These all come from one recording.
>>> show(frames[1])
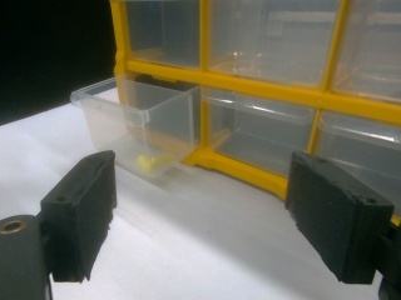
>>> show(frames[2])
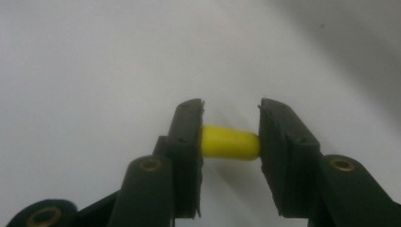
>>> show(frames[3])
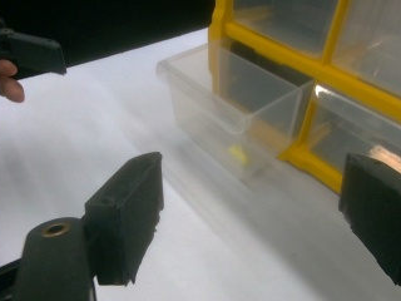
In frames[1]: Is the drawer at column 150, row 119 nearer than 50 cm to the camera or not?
yep
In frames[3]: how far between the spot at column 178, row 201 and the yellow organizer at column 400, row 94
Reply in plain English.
Somewhere around 21.1 cm.
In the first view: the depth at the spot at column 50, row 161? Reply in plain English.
I'd estimate 36.4 cm.
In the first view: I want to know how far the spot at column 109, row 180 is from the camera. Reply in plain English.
Its depth is about 8.6 cm.
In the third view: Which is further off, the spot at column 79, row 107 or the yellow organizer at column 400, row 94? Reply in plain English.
It would be the spot at column 79, row 107.
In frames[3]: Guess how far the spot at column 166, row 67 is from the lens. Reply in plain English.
Roughly 25.7 cm.
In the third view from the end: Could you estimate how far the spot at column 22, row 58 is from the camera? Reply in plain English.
It's roughly 47.5 cm from the lens.
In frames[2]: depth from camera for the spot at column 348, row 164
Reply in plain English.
Close to 6.8 cm.
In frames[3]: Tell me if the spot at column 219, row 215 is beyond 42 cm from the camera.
nope
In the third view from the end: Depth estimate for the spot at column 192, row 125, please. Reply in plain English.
About 31.2 cm from the camera.
